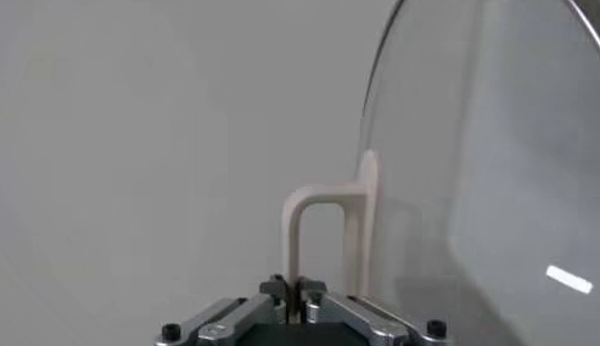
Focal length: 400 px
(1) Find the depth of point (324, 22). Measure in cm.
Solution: The depth at point (324, 22) is 52.2 cm.
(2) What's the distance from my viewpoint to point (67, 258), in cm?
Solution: From the lens, point (67, 258) is about 56.8 cm away.
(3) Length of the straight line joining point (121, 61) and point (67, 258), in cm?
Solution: The real-world distance between point (121, 61) and point (67, 258) is approximately 30.3 cm.
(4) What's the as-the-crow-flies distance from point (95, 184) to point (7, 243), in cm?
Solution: The straight-line distance between point (95, 184) and point (7, 243) is 16.7 cm.
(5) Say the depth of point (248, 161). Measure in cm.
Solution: Point (248, 161) appears at a camera distance of 56.2 cm.
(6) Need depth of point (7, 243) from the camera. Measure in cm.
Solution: The picture puts point (7, 243) at a depth of 55.0 cm.
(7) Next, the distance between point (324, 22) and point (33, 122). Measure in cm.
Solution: The direct distance between point (324, 22) and point (33, 122) works out to 40.2 cm.
